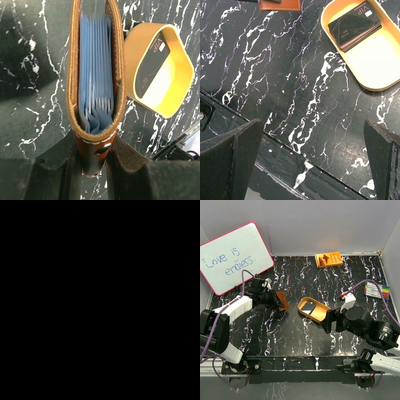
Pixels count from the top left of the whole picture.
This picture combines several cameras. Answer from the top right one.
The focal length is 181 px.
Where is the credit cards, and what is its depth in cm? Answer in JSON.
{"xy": [355, 25], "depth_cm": 33.3}
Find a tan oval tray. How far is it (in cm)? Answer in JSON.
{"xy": [394, 81], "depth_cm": 28.6}
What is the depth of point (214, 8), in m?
0.488
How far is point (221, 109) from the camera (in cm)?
44.6
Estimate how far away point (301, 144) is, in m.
0.368
